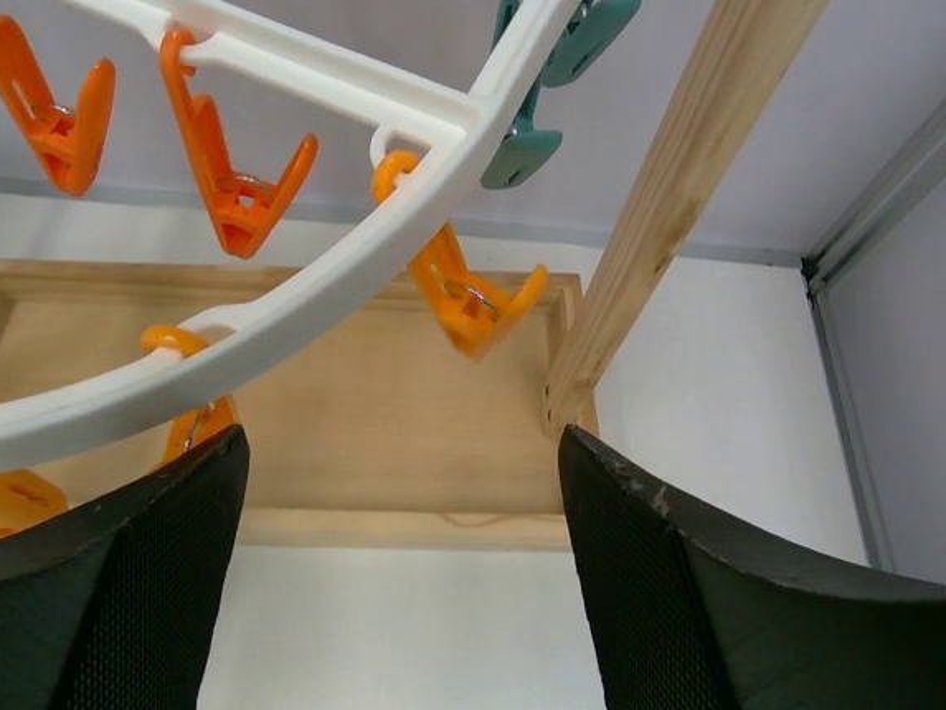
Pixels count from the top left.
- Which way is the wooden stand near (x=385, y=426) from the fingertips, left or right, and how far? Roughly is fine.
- Approximately 2 centimeters left.
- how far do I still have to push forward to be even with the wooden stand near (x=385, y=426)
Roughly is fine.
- That'd be 23 centimeters.
